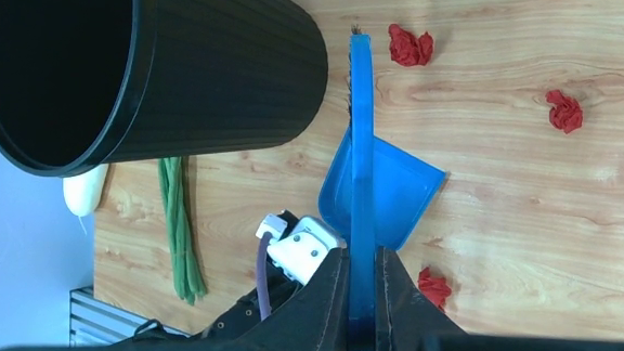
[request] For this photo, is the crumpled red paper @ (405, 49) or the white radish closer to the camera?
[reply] the crumpled red paper
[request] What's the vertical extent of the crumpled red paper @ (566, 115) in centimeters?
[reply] 2.1 cm
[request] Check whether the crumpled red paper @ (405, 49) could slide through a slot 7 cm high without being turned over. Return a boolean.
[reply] true
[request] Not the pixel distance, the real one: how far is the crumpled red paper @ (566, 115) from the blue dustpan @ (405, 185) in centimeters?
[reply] 17.4 cm
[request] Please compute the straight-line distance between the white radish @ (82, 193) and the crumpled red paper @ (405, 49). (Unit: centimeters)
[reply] 56.3 cm
